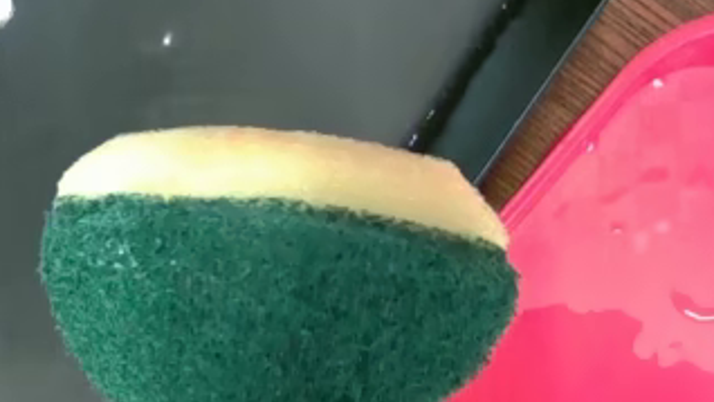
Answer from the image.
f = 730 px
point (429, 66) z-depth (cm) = 20.9
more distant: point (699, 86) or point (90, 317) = point (699, 86)
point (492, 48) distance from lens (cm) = 20.8
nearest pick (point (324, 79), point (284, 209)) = point (284, 209)
